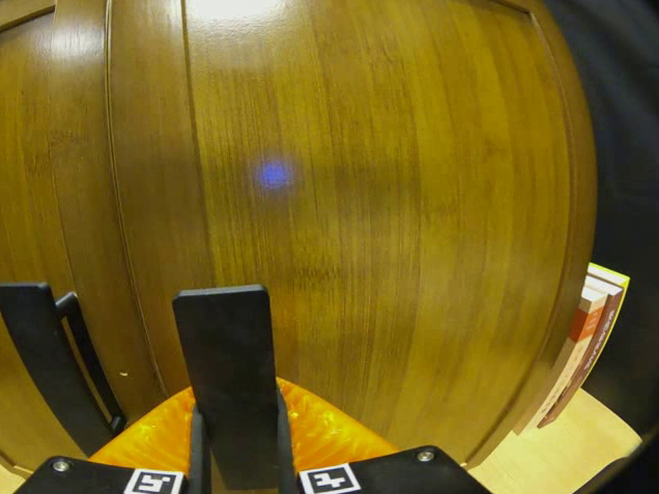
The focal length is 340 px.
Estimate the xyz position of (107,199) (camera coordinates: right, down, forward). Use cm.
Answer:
(-9.9, -2.4, 12.3)

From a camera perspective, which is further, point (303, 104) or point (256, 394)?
point (303, 104)

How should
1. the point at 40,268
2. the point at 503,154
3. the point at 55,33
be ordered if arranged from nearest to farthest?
the point at 55,33
the point at 40,268
the point at 503,154

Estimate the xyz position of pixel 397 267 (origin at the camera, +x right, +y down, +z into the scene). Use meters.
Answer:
(0.035, 0.012, 0.169)

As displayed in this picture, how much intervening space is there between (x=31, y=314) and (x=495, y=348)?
10.88 inches

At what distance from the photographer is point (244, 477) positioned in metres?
0.113

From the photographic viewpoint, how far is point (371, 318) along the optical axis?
6.86 inches

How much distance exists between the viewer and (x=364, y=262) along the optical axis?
0.163m

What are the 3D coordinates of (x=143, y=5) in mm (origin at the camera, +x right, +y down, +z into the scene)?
(-78, -134, 100)

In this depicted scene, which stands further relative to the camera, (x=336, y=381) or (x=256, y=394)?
(x=336, y=381)

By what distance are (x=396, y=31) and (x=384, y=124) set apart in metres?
0.060

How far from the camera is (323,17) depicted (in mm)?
125

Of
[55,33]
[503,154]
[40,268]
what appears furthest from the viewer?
[503,154]

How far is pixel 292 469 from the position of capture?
7.5 centimetres

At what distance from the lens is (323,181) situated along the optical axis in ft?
0.484

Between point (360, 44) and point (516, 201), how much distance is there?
13.1 centimetres

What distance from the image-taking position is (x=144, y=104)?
117 millimetres

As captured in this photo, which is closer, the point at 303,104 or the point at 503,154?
the point at 303,104

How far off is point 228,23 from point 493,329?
0.831ft

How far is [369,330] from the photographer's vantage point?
177mm

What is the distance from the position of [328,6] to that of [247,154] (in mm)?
98

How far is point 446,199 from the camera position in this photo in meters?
0.165

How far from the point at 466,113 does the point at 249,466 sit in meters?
0.216
